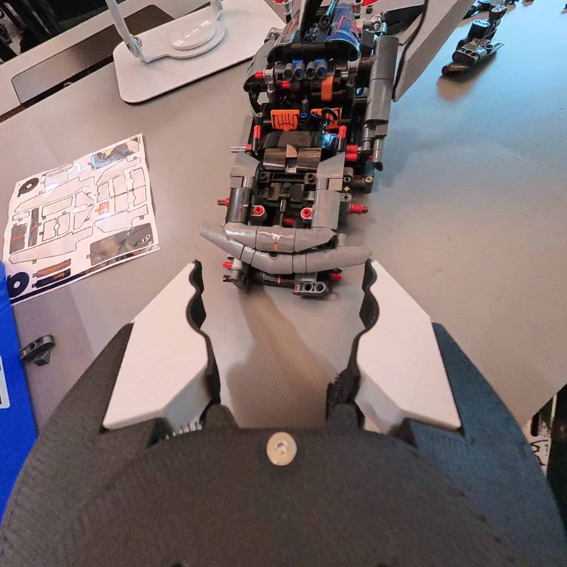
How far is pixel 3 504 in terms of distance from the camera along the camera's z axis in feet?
0.396

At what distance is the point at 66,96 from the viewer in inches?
12.65

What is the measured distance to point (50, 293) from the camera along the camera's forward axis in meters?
0.201

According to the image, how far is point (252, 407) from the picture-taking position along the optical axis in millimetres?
147

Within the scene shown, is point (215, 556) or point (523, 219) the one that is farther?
point (523, 219)

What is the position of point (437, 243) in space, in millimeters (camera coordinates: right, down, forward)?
(110, -28, 169)

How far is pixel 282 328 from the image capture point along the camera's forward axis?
162 millimetres

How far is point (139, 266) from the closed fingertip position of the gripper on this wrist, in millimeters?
129

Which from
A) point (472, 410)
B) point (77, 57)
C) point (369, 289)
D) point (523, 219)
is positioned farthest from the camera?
point (77, 57)

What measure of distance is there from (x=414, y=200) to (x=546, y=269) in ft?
0.304

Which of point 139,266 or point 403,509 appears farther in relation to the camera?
point 139,266

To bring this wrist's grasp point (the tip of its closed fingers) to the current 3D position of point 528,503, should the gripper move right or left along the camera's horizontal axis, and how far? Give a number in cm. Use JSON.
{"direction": "right", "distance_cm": 4.6}

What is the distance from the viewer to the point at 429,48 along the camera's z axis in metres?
0.137

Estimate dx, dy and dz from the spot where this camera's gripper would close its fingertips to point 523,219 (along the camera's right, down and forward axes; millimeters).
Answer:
(168, -30, 15)

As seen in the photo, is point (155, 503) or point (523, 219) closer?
point (155, 503)

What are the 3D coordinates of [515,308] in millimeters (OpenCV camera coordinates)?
(143, 15, 146)

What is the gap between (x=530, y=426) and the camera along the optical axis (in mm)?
126

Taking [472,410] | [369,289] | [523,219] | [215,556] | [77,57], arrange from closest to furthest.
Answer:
[215,556], [472,410], [369,289], [523,219], [77,57]

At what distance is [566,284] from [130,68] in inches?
19.82

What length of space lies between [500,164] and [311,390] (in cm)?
22.3

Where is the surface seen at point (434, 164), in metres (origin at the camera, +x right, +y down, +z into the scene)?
(0.123, -0.097, 0.195)

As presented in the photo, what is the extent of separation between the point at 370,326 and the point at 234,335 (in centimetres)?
9.9

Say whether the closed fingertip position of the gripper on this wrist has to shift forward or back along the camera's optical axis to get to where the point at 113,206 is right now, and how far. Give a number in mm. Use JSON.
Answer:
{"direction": "forward", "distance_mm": 78}

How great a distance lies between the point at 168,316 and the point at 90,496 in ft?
0.171

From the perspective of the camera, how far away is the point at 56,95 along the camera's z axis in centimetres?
32.6

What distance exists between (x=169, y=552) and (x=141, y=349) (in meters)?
0.052

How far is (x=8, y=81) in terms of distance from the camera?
363 mm
